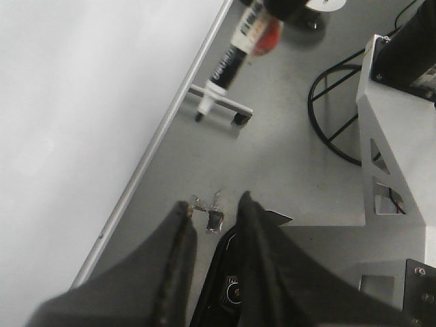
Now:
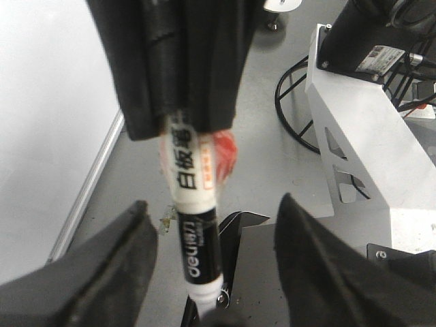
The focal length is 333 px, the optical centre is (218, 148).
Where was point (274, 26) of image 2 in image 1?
[314, 25]
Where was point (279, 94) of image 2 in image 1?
[313, 95]
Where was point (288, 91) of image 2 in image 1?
[322, 94]
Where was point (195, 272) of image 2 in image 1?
moved
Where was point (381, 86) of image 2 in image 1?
[433, 103]
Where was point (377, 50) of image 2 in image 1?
[435, 68]
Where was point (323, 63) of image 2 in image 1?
[378, 75]
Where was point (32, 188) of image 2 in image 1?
[94, 168]
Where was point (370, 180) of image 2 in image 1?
[411, 197]
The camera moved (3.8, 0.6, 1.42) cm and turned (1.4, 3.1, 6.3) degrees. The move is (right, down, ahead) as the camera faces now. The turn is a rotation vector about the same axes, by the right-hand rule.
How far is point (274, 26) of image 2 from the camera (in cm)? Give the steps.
Same point in image 1: (314, 25)
Lens distortion: small
Without the rotation = (314, 25) rotated by (-1.4, -3.1, -6.3) degrees = (281, 27)
Disparity in x = 281 - 274 = 7 px, too small to triangulate
Depth by eye ≈ 160.5 cm
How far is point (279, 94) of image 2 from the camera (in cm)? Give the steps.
Same point in image 1: (313, 95)
Lens distortion: small
Without the rotation = (313, 95) rotated by (-1.4, -3.1, -6.3) degrees = (288, 95)
Disparity in x = 288 - 279 = 9 px, too small to triangulate
Depth by eye ≈ 140.9 cm
